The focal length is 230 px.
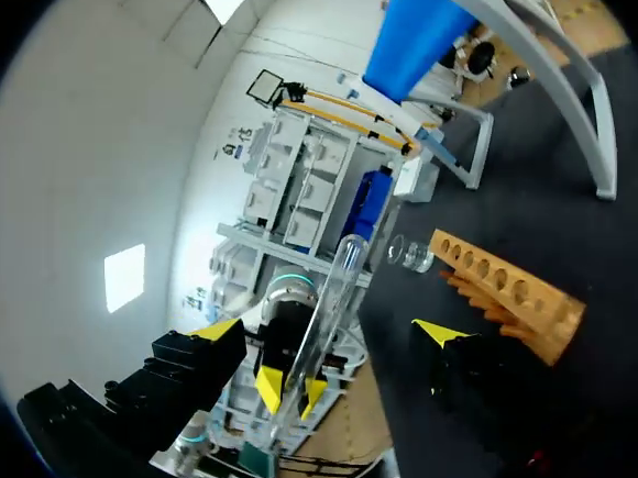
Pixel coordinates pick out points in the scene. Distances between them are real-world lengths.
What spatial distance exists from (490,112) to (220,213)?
101.51 inches

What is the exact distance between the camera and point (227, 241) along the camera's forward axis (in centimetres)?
218.7

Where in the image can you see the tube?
(343, 273)

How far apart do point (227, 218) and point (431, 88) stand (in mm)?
2801

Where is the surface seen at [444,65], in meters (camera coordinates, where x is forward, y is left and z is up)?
(1.124, -0.882, 1.250)

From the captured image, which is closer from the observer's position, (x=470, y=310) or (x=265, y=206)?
(x=470, y=310)

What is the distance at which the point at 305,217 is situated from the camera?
6.120 feet

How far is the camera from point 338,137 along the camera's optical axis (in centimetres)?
213.1

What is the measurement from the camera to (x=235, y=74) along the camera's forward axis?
6.959ft

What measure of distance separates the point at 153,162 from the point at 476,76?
3.148 m

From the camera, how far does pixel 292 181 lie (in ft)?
7.334

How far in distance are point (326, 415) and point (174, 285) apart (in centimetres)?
271.2

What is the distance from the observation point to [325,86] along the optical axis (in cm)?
213.2

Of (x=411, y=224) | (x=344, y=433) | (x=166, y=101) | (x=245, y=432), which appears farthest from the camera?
(x=245, y=432)

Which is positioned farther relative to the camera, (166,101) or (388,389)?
(166,101)

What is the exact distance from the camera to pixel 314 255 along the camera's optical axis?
195.0cm

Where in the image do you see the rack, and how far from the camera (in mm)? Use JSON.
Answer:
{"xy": [510, 287], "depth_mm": 147}

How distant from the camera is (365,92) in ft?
0.947

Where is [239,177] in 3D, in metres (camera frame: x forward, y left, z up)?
(2.366, 0.871, 0.669)
